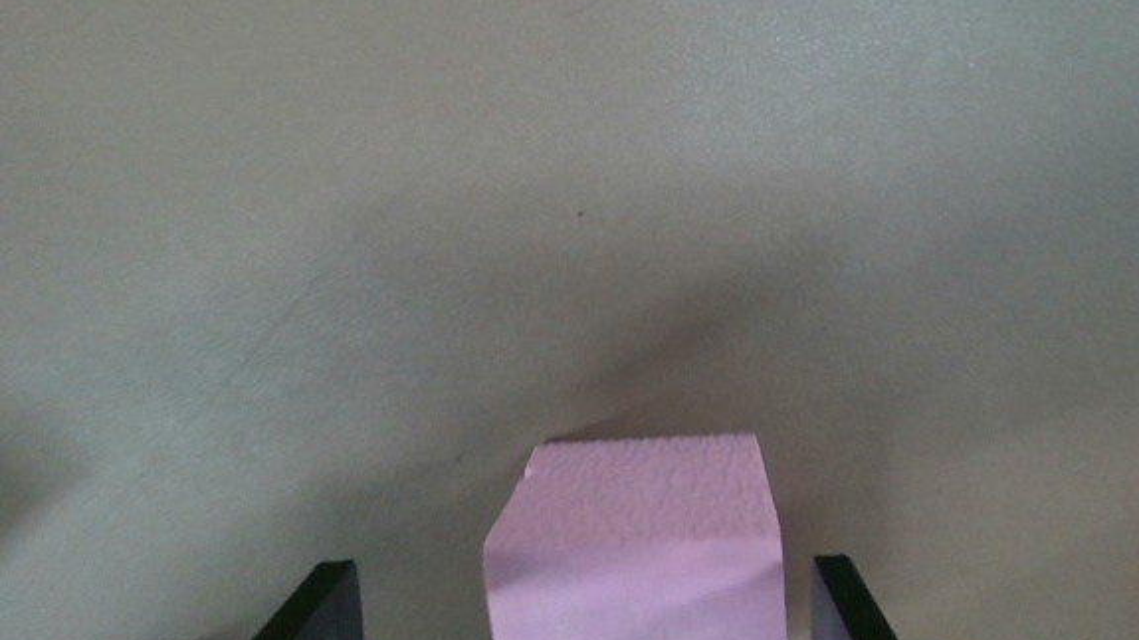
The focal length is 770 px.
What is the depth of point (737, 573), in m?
0.142
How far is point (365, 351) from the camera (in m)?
0.207
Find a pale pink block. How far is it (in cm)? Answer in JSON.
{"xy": [630, 551], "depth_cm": 14.4}
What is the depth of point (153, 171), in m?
0.203
